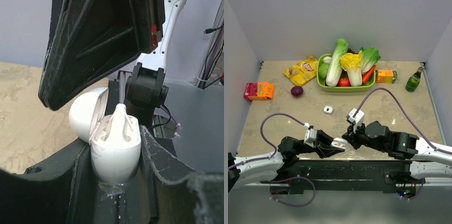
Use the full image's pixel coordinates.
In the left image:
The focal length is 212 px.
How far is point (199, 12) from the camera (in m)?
0.664
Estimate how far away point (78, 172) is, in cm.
7.6
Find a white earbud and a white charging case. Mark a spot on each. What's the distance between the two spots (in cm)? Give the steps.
White earbud: at (120, 120), depth ≈ 11.5 cm
White charging case: at (115, 154), depth ≈ 9.2 cm
Offset in the image plane ≈ 1.3 cm
Depth offset = 11.5 − 9.2 = 2.3 cm
Total distance = √(offset in the image plane² + depth offset²) = √(1.3² + 2.3²) = 2.6 cm
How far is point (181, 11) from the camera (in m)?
0.663
